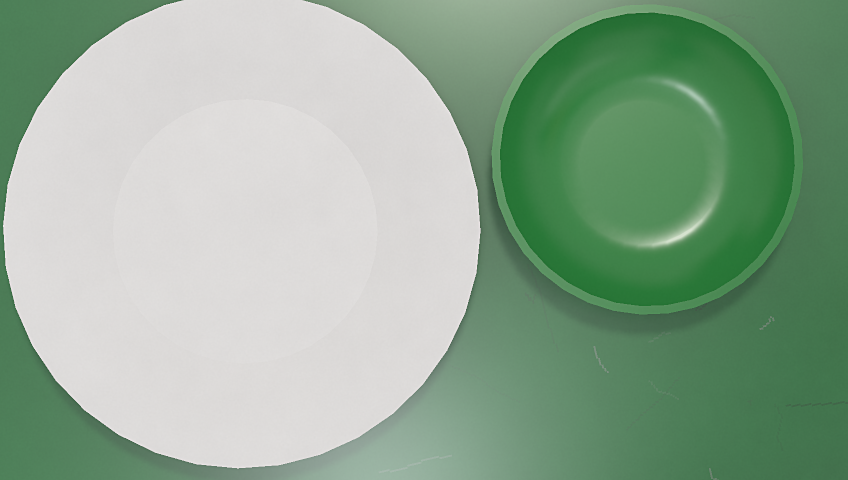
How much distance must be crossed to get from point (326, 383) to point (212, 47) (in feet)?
0.425

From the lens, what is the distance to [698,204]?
0.728 metres

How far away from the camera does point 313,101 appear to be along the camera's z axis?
728 mm

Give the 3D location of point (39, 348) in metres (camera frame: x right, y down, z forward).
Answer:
(-0.138, 0.039, 0.712)

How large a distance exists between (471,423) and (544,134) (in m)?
0.110

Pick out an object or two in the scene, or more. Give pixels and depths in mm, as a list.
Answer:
- plate [241, 230]: 728 mm

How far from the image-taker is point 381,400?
28.02 inches

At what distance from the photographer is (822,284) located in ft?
2.396

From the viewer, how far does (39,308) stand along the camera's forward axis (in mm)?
714

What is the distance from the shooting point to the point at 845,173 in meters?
0.733

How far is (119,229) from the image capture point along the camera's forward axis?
0.728 m

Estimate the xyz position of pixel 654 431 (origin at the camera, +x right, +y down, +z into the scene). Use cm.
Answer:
(8.5, 7.0, 72.7)

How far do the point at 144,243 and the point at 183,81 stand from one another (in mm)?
61

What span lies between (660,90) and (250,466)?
20.4 centimetres

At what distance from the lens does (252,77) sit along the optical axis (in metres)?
0.727
